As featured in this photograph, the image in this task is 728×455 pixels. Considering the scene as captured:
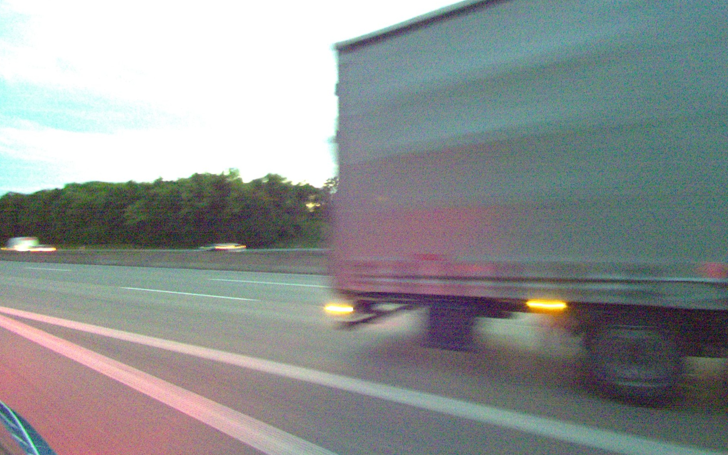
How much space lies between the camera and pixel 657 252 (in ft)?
11.5

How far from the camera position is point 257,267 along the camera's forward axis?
67.5ft

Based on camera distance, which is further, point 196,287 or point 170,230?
point 170,230

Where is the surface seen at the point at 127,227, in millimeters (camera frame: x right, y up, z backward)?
(-43412, -43, -73191)

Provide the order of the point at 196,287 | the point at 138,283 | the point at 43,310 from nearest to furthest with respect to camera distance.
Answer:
the point at 43,310, the point at 196,287, the point at 138,283

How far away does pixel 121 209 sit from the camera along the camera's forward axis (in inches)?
2993

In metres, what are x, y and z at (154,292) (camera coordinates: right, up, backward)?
(-6.11, -1.83, -11.67)

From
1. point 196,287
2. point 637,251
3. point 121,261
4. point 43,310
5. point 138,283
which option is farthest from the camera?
point 121,261

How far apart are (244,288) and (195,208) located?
6140 centimetres

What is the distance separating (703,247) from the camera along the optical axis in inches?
132

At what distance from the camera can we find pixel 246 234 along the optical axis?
68.2 metres

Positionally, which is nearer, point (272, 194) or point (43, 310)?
point (43, 310)

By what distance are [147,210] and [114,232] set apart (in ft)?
27.1

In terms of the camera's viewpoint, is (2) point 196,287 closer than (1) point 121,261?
Yes

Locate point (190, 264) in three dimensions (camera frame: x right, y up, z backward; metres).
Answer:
(-10.03, -2.07, -23.27)

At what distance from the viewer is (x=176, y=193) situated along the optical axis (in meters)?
72.8

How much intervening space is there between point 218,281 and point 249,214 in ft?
186

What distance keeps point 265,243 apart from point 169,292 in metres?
58.3

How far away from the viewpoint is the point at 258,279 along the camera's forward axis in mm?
16371

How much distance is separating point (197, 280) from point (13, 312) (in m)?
7.81

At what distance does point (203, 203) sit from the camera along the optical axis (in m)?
67.7

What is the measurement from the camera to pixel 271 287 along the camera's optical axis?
13.1m

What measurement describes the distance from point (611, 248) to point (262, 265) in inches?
726
